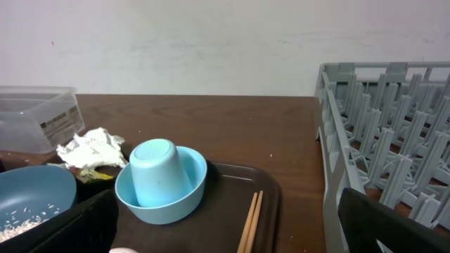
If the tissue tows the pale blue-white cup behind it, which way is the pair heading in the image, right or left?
left
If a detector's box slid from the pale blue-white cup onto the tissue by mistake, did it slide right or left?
left
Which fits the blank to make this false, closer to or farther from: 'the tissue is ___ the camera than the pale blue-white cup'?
closer to
